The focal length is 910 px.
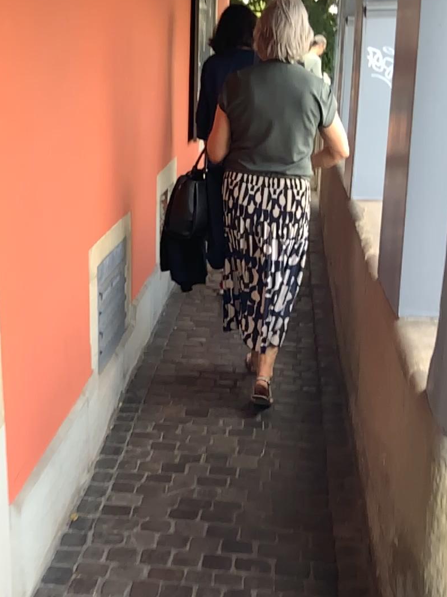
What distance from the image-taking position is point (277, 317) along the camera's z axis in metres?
3.83

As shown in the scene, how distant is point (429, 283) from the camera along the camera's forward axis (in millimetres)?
2657

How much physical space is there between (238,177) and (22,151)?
1.64 metres

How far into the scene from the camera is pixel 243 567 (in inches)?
104

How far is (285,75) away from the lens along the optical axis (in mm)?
3751

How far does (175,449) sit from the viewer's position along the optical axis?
341 centimetres

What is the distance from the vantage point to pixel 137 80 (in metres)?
4.37

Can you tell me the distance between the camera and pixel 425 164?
8.36 feet

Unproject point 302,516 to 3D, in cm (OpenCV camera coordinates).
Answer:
(26, 72, 298)

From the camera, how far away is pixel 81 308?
3098mm

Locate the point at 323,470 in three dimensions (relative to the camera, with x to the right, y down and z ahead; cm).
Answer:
(37, 63, 332)

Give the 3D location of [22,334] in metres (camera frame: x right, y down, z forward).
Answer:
(-0.52, 0.09, 2.35)

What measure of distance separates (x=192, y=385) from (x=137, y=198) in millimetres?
1052

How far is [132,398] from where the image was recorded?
12.7 ft
